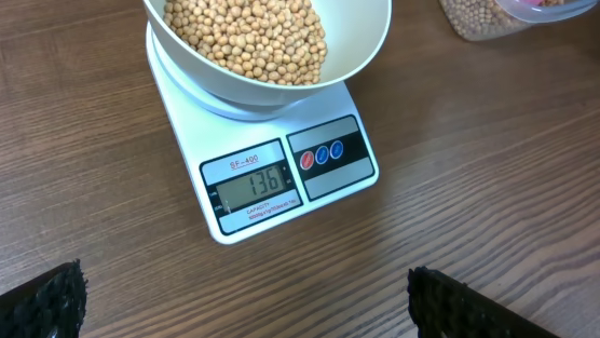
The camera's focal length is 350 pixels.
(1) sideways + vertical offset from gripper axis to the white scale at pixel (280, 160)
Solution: You'd move 0.019 m right and 0.047 m down.
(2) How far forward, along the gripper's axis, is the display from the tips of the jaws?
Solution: 0.159 m forward.
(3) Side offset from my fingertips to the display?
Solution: Maybe 0.004 m right.
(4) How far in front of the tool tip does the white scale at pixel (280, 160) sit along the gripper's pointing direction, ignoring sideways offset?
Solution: 0.173 m from the fingertips.
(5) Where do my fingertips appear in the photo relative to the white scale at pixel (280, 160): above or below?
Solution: In the photo, the fingertips are below the white scale at pixel (280, 160).
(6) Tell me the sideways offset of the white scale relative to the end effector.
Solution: Probably 0.019 m right.
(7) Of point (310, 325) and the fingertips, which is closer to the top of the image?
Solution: The fingertips are closer to the top edge than point (310, 325).
